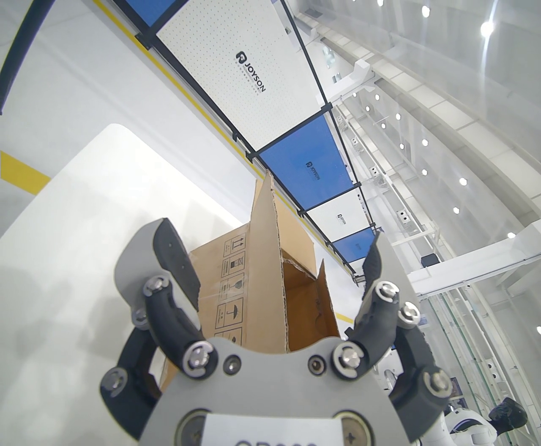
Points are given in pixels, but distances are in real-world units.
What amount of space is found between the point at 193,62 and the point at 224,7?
503 millimetres

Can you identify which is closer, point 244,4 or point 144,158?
point 144,158

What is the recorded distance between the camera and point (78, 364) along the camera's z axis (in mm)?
211

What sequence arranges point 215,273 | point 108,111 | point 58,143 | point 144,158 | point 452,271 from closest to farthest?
point 215,273 → point 144,158 → point 58,143 → point 108,111 → point 452,271

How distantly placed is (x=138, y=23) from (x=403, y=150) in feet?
27.686

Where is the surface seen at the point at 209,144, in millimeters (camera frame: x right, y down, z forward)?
(-637, -753, 1900)

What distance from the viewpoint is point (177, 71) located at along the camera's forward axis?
1.805 meters

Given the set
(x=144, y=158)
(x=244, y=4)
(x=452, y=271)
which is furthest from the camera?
(x=452, y=271)

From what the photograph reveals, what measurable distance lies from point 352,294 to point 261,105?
4436 mm

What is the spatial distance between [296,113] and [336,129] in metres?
0.560

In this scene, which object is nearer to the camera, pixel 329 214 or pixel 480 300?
pixel 329 214

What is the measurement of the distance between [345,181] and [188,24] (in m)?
2.588

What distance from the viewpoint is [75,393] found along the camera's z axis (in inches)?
7.74

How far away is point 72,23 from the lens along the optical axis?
1.019 m

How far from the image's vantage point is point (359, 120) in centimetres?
794.3

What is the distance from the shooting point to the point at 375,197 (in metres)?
7.011

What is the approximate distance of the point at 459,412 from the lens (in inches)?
51.13

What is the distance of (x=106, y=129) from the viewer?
35.7cm

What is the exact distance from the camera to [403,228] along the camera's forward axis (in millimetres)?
6683

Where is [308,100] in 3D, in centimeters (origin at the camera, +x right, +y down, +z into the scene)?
(35.0, -131.5, 213.5)

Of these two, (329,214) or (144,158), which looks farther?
(329,214)

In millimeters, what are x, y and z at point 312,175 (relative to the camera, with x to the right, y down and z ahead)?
(550, -700, 2994)

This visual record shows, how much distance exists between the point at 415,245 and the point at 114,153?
320.92 inches
